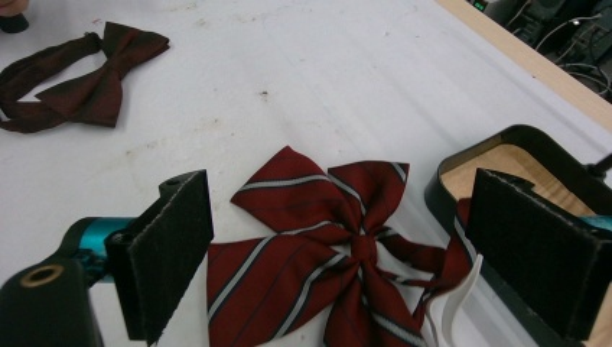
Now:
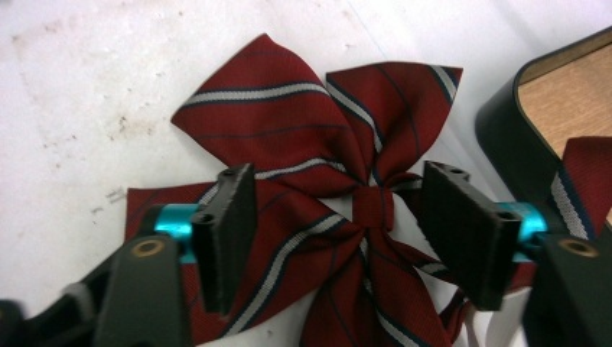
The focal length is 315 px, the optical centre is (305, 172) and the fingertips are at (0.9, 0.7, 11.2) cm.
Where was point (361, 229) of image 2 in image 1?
[357, 261]
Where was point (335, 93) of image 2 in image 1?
[334, 180]
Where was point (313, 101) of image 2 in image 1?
[321, 186]
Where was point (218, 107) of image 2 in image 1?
[262, 191]
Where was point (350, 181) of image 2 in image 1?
[347, 233]
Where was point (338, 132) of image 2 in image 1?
[338, 203]
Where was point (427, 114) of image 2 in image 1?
[391, 191]
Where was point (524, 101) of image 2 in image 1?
[450, 182]
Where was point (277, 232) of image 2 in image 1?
[304, 267]
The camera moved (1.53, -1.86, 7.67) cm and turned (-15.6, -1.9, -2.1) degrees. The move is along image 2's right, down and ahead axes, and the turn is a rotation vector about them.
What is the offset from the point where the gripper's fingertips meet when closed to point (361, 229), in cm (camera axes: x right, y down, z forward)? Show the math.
In image 1: (357, 261)
Lens distortion: small
Without the rotation = (357, 261) rotated by (15.6, 1.9, 2.1) degrees = (364, 175)
Parallax in y = 175 − 229 = -54 px
Pixels from centre = 175 − 172 = 3 px
Depth = (focal length × move down − pixels from centre × move ahead) ÷ parallax = (315 × (-1.86) − 3 × 7.67) ÷ (-54) = (-585.9 − 23.01) ÷ (-54) = -608.91 ÷ (-54) = 11.3 cm
Right of the camera = (x − centre x) × depth ÷ focal length = (361 − 305) × 11.3 ÷ 315 = 2.0 cm
Down from the camera = (y − centre y) × depth ÷ focal length = (229 − 172) × 11.3 ÷ 315 = 2.0 cm
Offset = (right, down, depth) − fingertips = (2.0, 2.0, 11.3) − (0.9, 0.7, 11.2) = (1.1, 1.3, 0.1) cm
Between the fingers? maybe
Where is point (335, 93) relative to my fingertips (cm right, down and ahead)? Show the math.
In image 1: (334, 180)
Lens distortion: small
Without the rotation = (334, 180) rotated by (15.6, 1.9, 2.1) degrees = (347, 94)
Parallax in x = 347 − 335 = 12 px
Pixels from centre = 347 − 305 = 42 px
Depth = (focal length × move right − pixels from centre × move ahead) ÷ parallax = (315 × 1.53 − 42 × 7.67) ÷ 12 = (481.95 − 322.14) ÷ 12 = 159.81 ÷ 12 = 13.3 cm
Right of the camera = (x − centre x) × depth ÷ focal length = (335 − 305) × 13.3 ÷ 315 = 1.3 cm
Down from the camera = (y − centre y) × depth ÷ focal length = (93 − 172) × 13.3 ÷ 315 = -3.3 cm
Offset = (right, down, depth) − fingertips = (1.3, -3.3, 13.3) − (0.9, 0.7, 11.2) = (0.4, -4.0, 2.1) cm
Between the fingers? no
